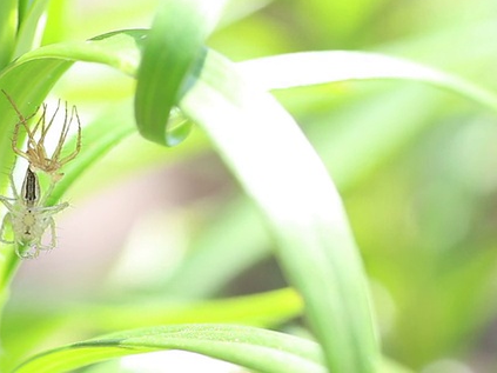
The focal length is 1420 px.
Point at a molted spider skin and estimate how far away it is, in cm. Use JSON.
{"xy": [28, 219], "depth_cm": 19.6}
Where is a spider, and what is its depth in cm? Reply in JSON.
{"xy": [39, 139], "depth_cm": 20.6}
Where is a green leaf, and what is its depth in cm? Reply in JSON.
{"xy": [0, 128], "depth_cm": 18.1}
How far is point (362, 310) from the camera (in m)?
0.140
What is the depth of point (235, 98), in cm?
14.6
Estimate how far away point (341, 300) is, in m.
0.139
